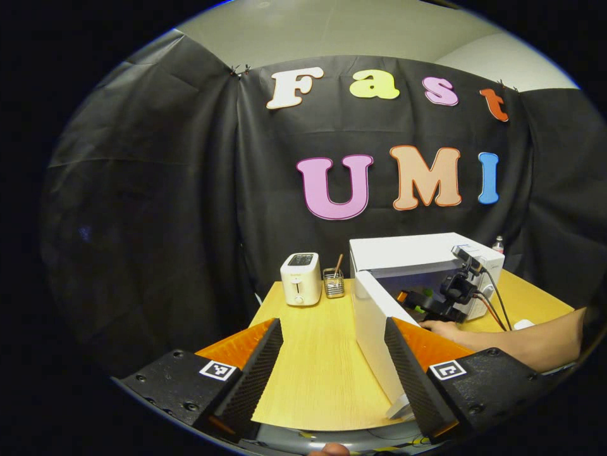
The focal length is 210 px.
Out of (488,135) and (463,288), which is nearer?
(463,288)

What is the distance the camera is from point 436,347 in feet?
0.270

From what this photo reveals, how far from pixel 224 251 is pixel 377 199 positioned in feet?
2.171

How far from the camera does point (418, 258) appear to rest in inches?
16.07

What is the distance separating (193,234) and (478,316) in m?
0.964

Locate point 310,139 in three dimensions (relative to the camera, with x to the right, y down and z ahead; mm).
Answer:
(15, -416, 770)

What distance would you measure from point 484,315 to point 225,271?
95.4 cm

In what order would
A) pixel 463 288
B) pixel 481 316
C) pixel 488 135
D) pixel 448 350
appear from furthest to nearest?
pixel 488 135 → pixel 481 316 → pixel 463 288 → pixel 448 350

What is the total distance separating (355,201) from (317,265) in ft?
1.090

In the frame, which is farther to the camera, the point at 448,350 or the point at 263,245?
the point at 263,245

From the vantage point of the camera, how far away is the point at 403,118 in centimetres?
68.2

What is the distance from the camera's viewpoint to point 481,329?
1.061ft

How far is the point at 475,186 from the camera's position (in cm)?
67.1

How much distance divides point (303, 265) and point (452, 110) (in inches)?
41.63

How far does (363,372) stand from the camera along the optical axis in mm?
323

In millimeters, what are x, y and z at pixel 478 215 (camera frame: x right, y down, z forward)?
(827, -75, 694)

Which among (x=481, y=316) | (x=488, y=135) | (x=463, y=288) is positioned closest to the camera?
(x=463, y=288)

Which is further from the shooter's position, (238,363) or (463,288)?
(463,288)

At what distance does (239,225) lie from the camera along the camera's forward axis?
0.874m

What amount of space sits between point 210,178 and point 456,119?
3.723ft

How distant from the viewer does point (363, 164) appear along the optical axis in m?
0.753

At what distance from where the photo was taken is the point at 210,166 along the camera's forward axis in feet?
2.292

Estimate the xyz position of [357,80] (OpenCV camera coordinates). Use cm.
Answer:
(20.8, -78.2, 67.1)
